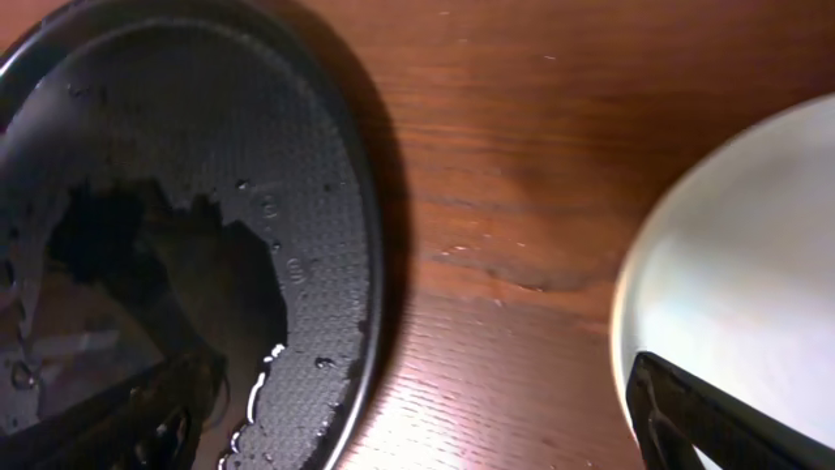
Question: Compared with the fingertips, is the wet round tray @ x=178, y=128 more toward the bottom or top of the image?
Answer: top

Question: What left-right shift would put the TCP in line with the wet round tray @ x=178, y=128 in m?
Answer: 0.151 left

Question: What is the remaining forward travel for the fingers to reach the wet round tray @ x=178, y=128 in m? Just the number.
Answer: 0.198

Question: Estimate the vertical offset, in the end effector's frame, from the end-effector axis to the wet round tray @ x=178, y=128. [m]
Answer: 0.021 up

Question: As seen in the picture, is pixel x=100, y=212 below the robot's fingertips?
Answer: no

